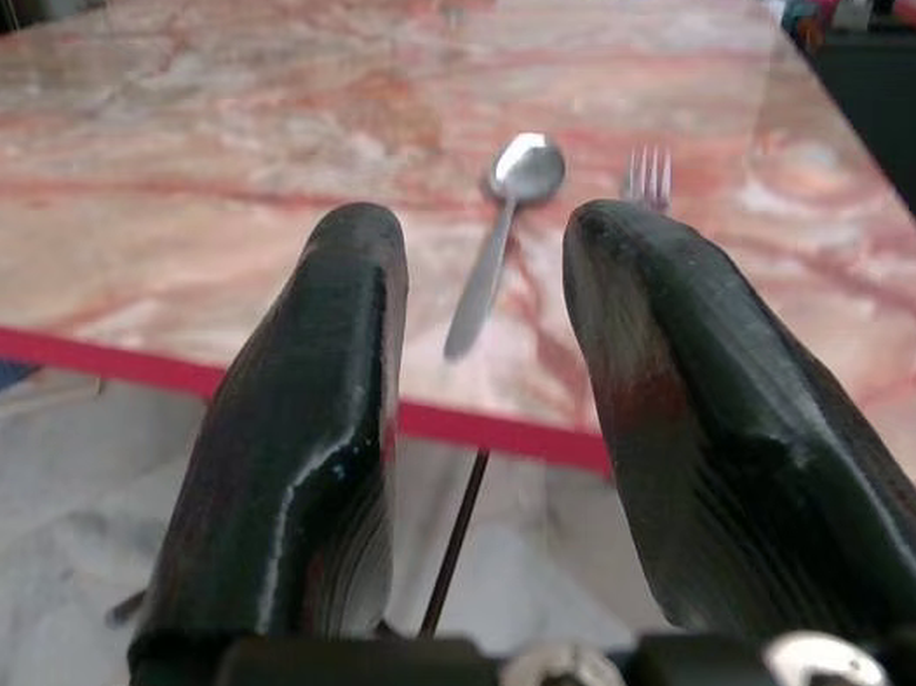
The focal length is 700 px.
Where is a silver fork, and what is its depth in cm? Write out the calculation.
Location: (648, 164)
Edge pixels: (625, 176), (672, 180)
Span in the image = √((672 - 625)² + (180 - 176)²) = 47 px
Actual span ≈ 2.5 cm
Distance = focal length · actual span / span in the image = 700 · 2.5 / 47 = 37.2 cm
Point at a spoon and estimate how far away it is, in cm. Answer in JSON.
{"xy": [530, 168], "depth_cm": 37.2}
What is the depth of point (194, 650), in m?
0.062
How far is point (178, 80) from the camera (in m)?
0.634
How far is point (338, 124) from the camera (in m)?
0.492
